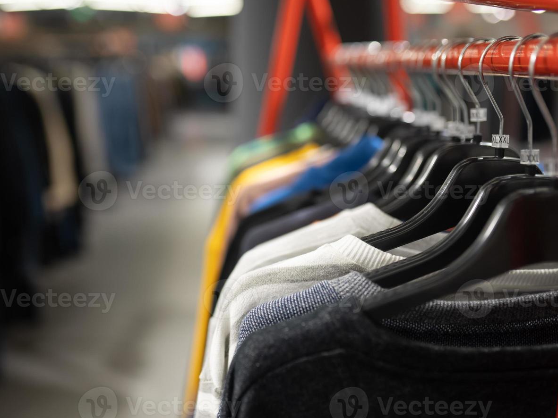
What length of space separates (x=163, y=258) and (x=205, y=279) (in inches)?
114

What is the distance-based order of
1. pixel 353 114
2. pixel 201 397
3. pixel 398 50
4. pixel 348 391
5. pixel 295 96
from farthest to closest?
pixel 295 96, pixel 353 114, pixel 398 50, pixel 201 397, pixel 348 391

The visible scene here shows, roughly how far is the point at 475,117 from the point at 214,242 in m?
0.61

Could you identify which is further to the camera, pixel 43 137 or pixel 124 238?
pixel 124 238

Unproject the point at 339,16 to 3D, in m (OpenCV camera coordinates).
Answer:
(0.25, -0.79, 2.31)

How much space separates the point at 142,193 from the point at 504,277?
5.12 metres

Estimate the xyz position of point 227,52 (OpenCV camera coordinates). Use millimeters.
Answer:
(-1256, -3813, 13577)

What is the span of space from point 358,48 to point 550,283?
102 cm

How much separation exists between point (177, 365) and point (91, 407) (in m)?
0.45

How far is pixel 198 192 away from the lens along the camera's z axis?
5043 millimetres

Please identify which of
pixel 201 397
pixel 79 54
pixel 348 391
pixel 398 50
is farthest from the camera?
pixel 79 54

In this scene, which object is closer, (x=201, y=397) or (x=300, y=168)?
(x=201, y=397)

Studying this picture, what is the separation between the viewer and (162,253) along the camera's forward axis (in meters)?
4.01

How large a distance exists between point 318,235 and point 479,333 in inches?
9.7

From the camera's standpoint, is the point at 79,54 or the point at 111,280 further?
the point at 79,54

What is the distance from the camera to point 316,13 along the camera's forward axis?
6.54ft

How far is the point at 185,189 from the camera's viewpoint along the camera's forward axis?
551cm

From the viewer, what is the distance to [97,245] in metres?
4.15

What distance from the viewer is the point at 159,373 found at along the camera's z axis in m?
2.52

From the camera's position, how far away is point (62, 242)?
3.58 meters

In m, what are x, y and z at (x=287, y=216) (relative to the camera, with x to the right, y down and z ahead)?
(0.01, 0.01, 0.97)

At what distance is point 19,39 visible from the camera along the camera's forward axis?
4.43 meters

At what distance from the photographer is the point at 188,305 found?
3.22 meters
